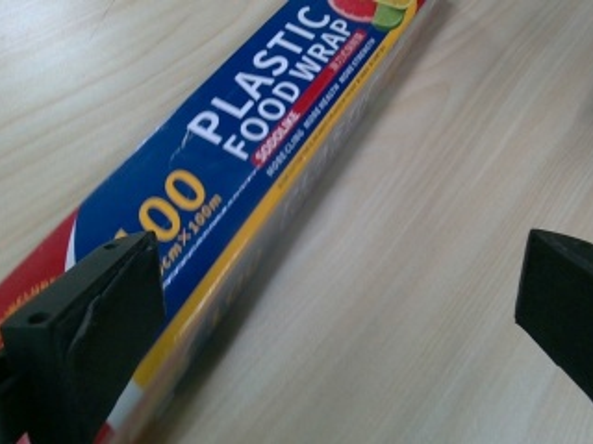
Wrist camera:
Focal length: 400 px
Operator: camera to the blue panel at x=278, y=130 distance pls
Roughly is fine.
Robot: 6 inches
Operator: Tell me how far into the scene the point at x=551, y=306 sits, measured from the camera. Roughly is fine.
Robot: 3 inches
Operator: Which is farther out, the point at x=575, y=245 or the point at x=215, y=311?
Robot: The point at x=215, y=311
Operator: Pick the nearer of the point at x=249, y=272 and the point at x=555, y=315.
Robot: The point at x=555, y=315
